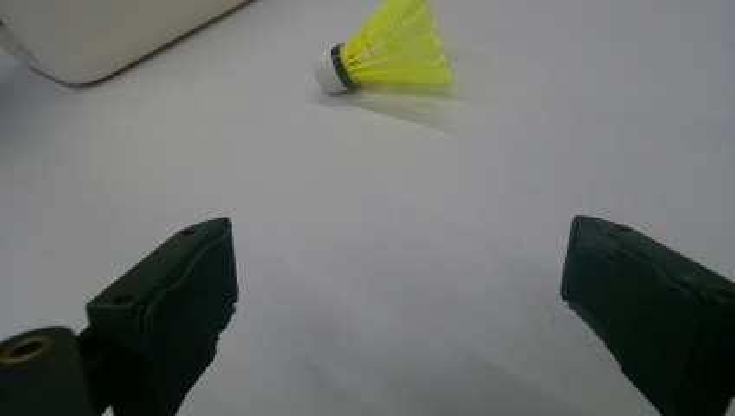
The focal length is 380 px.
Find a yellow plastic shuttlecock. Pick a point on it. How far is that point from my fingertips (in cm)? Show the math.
Where the fingertips would meet: at (396, 229), depth ≈ 11.2 cm
Yellow plastic shuttlecock: at (390, 54), depth ≈ 21.4 cm
Forward = object depth − fingertip depth = 21.4 − 11.2 = 10.2 cm
Right of the fingertips ≈ 0.5 cm
Down from the fingertips ≈ -9.4 cm
Straight-line distance = √(forward² + right² + down²) = √(10.2² + 0.5² + (-9.4)²) = 13.9 cm
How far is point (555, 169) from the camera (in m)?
0.173
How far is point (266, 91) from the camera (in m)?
0.264
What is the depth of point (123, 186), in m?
0.216
